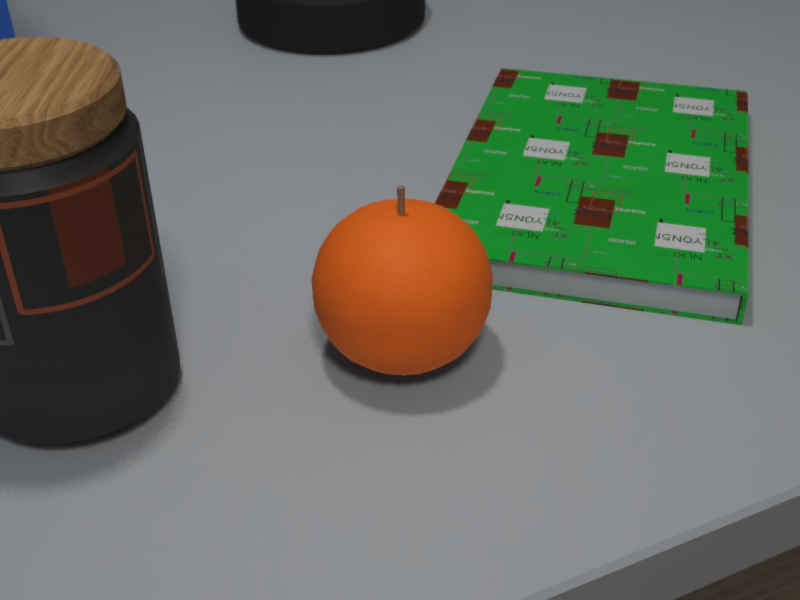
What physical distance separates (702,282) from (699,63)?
248 mm

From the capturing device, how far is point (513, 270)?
1.306ft

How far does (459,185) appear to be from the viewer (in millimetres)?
443

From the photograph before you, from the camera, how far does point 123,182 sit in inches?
11.65

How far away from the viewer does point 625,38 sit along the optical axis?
618 mm

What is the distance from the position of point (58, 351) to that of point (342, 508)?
97mm

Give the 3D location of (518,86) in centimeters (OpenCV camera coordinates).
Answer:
(6.1, -10.9, 52.7)

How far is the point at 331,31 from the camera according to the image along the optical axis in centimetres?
59.0

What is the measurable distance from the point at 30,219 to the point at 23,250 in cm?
1.0

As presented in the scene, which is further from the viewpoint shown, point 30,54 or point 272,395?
point 272,395

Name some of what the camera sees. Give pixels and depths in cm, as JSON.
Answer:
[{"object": "book", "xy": [610, 192], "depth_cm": 43.6}]

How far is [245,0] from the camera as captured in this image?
1.984ft

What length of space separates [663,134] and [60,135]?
29.8 cm

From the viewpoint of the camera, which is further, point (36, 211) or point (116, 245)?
point (116, 245)

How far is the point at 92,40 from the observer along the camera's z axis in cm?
62.6

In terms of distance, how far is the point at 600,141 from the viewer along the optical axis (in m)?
0.475

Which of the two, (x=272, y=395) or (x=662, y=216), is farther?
(x=662, y=216)

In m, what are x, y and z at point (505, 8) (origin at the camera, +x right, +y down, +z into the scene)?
(0.068, -0.188, 0.663)
